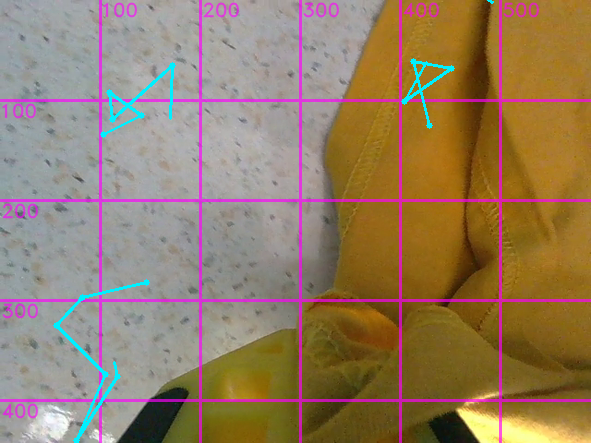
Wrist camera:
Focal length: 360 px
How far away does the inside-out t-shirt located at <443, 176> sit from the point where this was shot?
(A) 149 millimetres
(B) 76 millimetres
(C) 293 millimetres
(A)
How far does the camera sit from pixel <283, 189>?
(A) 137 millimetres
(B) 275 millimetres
(A)
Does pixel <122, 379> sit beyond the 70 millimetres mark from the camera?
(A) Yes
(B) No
(A)
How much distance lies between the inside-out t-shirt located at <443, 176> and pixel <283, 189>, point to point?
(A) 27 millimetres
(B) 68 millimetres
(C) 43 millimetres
(B)
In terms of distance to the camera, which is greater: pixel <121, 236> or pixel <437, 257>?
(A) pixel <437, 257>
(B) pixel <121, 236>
(A)
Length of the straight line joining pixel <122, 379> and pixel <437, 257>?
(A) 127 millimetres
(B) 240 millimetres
(A)
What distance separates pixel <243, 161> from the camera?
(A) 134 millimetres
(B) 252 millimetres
(A)
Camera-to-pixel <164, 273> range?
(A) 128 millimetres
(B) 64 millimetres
(A)
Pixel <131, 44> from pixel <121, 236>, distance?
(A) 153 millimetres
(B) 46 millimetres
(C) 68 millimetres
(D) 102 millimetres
(C)
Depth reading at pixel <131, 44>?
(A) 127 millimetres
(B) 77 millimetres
(A)
